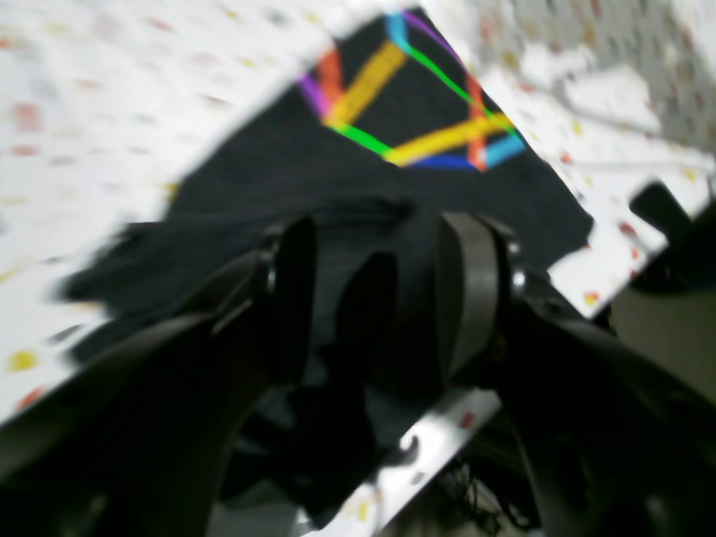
<question>For this image, determine the depth of the surface at (478, 397). Measure in centimetres. Number only.</question>
<answer>21.4</answer>
<question>I'm wondering how far the surface at (25, 324) is from the surface at (182, 515). Measure in centimetres. Number only.</question>
<answer>19.3</answer>
<question>How much distance lies between the surface at (478, 397) and the surface at (375, 171), point to point, in centimetres? Number only.</question>
<answer>13.9</answer>
<question>What's the range from the camera to the surface at (375, 171), in centimetres? Number only.</question>
<answer>23.7</answer>
<question>Find the distance between the surface at (182, 515) and the camera. Measure in centimetres. Number only.</question>
<answer>7.1</answer>
<question>the depth at the surface at (374, 145), in centimetres? Number only.</question>
<answer>24.3</answer>
